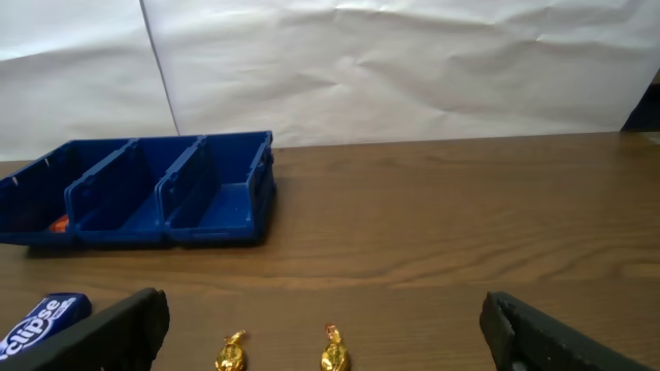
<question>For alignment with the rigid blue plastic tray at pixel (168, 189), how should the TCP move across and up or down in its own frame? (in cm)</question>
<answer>left: 17.7 cm; down: 9.8 cm</answer>
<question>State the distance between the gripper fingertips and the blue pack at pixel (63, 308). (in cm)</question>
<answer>about 30.3 cm</answer>
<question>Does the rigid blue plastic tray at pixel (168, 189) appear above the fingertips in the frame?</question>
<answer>yes</answer>
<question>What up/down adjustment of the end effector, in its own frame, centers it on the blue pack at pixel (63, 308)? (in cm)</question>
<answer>down: 15.2 cm</answer>
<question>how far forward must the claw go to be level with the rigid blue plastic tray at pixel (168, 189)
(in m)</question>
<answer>about 0.242 m</answer>
